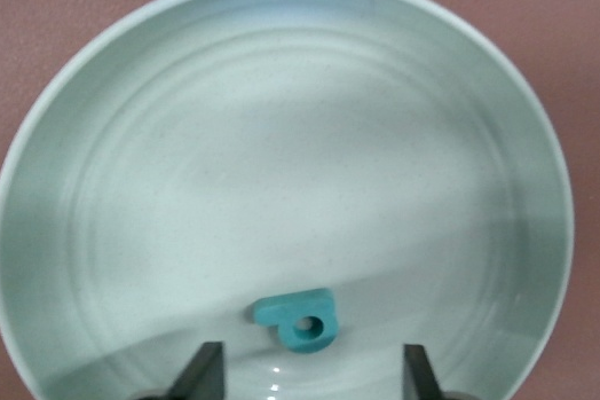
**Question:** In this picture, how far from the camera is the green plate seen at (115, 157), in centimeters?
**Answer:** 14.8 centimetres

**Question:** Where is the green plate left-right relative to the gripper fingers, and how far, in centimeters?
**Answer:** Left: 6.7 centimetres

